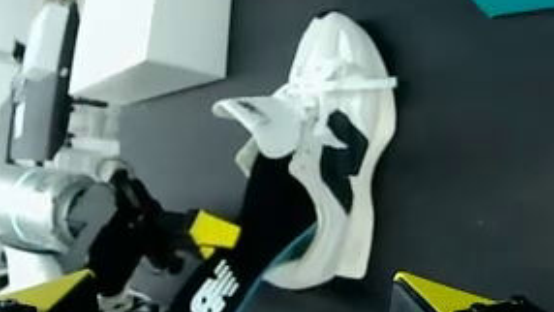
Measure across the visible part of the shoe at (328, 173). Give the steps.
Actual size ≈ 23.9 cm
Endpoints: (293, 61), (360, 275)
Size in pixels = √((360 − 293)² + (275 − 61)²) = 224 px
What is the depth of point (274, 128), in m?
0.33
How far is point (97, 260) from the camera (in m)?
0.35
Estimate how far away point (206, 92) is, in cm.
67.3
